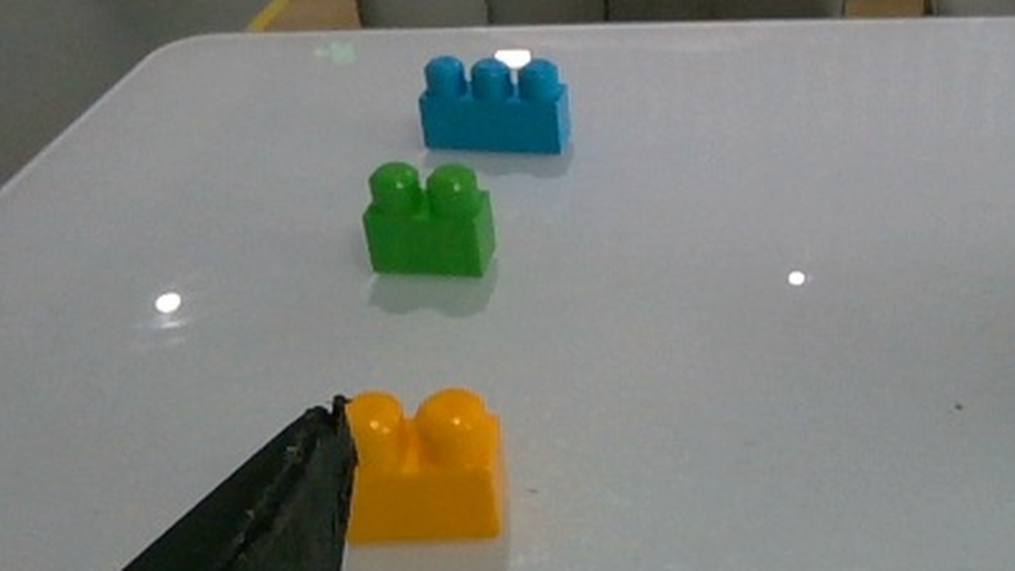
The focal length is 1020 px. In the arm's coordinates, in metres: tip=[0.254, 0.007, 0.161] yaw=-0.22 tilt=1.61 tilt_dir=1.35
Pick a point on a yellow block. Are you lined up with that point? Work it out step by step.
Yellow block: at (427, 468)
Where the gripper would land, going straight down: below the image
Error right in the image ≈ -0.085 m
Error up in the image ≈ 0.210 m
Image right, in the arm's axes = (cos(yaw), sin(yaw)) = (cos(-0.22), sin(-0.22)) = (0.976, -0.218)
Image up, in the arm's axes = (-sin(yaw), cos(yaw)) = (0.218, 0.976)
Move = error right × image right + error up × image up = -0.085 × (0.976, -0.218) + 0.210 × (0.218, 0.976) = (-0.037, 0.223) m
Target = tip + move = (0.254, 0.007) + (-0.037, 0.223) = (0.217, 0.230) m
Length of the move = √((-0.037)² + 0.223²) = 0.226 m
Lined up (within 0.02 m)? 0.226 ≥ 0.02, so no
